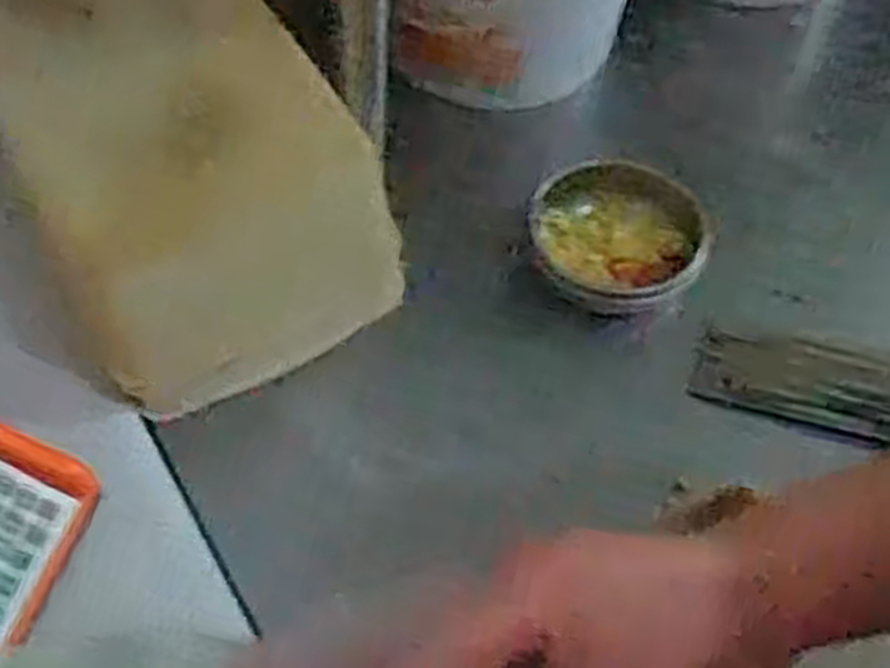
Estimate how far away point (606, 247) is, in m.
0.790
